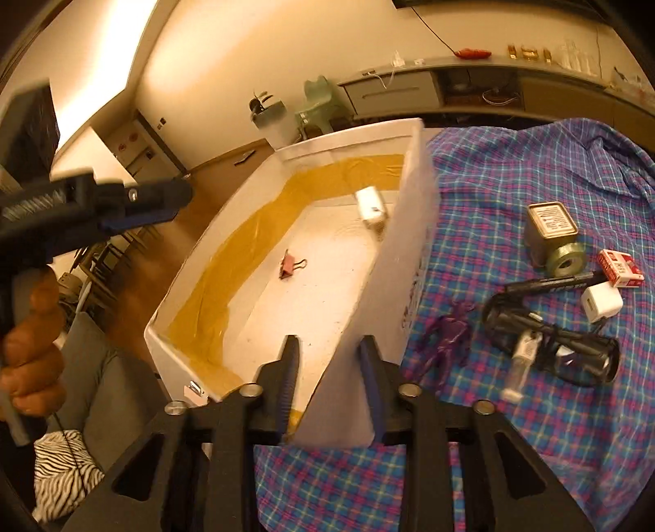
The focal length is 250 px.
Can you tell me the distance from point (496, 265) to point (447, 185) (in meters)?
0.136

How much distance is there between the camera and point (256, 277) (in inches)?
13.27

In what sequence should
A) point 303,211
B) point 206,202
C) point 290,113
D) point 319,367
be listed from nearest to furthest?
point 319,367
point 303,211
point 290,113
point 206,202

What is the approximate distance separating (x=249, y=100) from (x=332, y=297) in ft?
9.054

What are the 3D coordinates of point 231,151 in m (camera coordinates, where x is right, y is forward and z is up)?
(-1.381, 3.104, 1.820)

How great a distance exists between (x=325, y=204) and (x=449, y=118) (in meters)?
1.492

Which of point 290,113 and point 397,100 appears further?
point 290,113

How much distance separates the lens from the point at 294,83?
67.16 inches

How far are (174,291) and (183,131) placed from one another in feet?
14.312

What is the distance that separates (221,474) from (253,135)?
10.613 ft

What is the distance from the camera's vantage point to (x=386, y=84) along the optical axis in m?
1.130

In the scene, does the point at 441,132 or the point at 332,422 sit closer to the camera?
the point at 332,422

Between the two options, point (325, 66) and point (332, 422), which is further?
point (325, 66)

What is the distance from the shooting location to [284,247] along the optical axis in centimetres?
36.5

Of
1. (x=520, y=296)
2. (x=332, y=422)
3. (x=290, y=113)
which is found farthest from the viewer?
(x=290, y=113)

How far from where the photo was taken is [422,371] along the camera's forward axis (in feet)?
0.624

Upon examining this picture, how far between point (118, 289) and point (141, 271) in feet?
2.358

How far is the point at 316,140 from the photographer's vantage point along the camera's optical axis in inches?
11.51

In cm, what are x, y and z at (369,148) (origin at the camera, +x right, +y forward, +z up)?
(5.0, 27.5, 15.7)

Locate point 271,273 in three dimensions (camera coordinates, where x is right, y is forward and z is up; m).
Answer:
(-0.080, 0.348, 0.006)

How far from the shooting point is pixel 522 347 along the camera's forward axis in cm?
14.6

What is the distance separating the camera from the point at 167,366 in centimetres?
35.0

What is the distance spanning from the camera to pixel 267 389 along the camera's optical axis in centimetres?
8.0
